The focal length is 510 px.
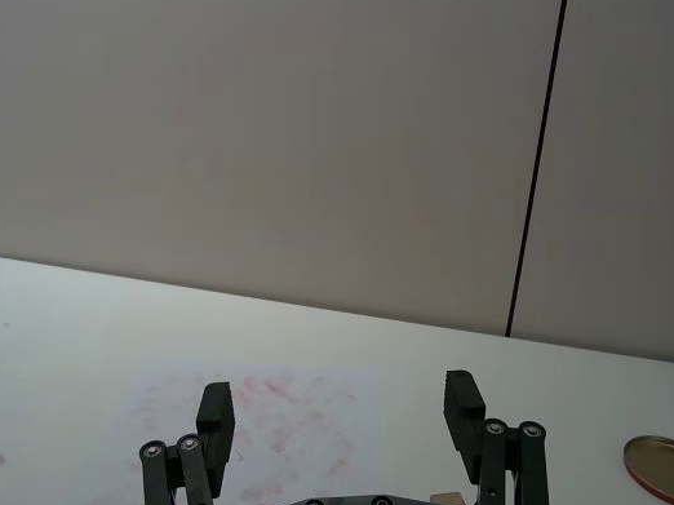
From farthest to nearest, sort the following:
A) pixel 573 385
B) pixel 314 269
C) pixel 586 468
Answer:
pixel 314 269, pixel 573 385, pixel 586 468

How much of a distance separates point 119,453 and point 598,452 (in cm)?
34.5

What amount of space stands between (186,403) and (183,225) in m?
0.229

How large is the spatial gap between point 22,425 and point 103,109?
1.077ft

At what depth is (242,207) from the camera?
0.541 meters

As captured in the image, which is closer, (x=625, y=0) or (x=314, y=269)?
(x=625, y=0)

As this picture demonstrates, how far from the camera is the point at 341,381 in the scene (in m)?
0.434

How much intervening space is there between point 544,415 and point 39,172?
1.920 ft

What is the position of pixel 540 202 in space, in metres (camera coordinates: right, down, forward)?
(0.188, -0.047, 0.473)

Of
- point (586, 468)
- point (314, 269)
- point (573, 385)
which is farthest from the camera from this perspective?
point (314, 269)

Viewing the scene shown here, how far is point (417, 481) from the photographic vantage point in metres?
0.340

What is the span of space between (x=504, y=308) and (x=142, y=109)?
42.6 centimetres

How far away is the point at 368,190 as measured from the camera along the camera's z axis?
1.652 ft

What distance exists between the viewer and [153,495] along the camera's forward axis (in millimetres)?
132

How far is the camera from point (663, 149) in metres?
0.434

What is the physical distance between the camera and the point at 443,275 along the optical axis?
20.41 inches

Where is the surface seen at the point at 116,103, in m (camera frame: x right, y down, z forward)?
(-0.232, -0.156, 0.530)

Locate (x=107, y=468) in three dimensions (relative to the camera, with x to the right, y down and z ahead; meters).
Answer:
(-0.155, 0.146, 0.336)

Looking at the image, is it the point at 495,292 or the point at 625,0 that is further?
the point at 495,292

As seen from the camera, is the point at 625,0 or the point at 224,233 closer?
the point at 625,0

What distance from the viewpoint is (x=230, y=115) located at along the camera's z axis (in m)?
0.507

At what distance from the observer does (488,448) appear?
0.472ft

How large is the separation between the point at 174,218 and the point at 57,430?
263 mm
